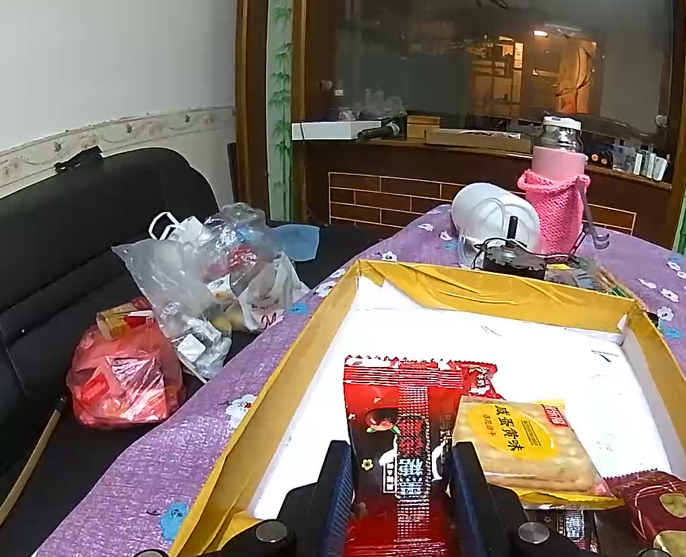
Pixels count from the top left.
Input: From the surface at (360, 217), how far is the surface at (589, 520) (inches)?
Output: 50.6 inches
Input: Depth estimate for the surface at (360, 217), please. (in inches)
Output: 53.9 inches
Input: how far away is the surface at (97, 172) from the camera in this shot
(in inches)
Output: 39.5 inches
